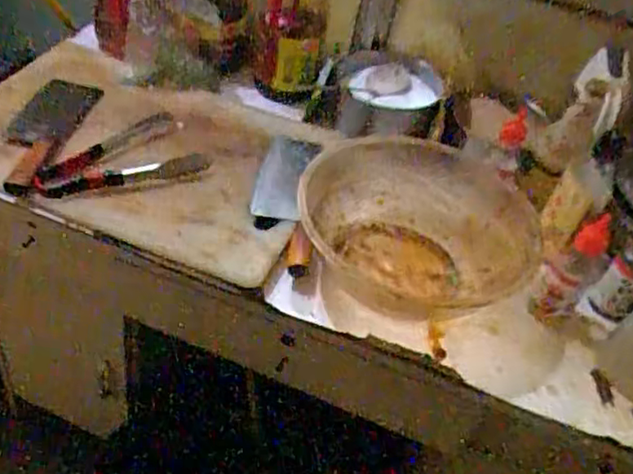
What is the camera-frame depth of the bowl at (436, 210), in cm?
85.6
